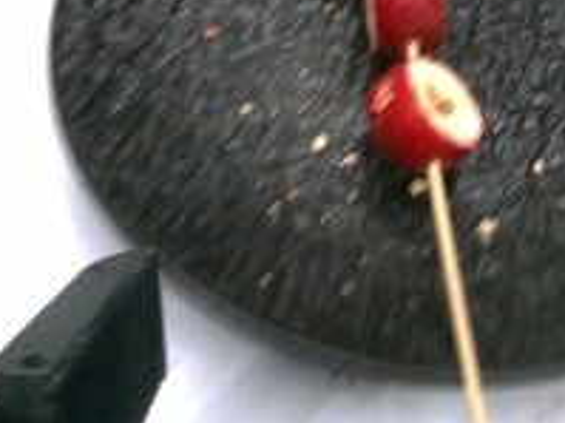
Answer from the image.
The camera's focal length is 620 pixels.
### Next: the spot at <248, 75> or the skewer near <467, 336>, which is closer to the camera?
The skewer near <467, 336>

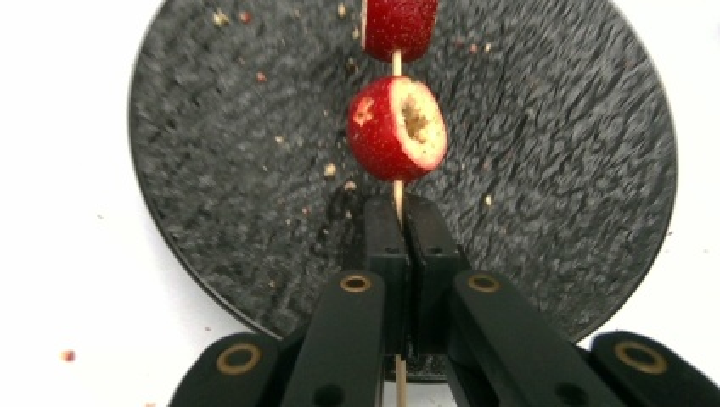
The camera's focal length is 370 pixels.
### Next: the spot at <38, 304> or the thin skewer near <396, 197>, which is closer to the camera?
The thin skewer near <396, 197>

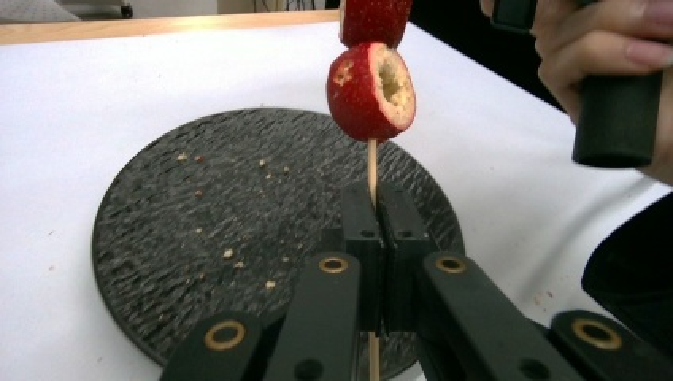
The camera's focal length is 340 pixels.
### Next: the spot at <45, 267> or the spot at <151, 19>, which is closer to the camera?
The spot at <45, 267>

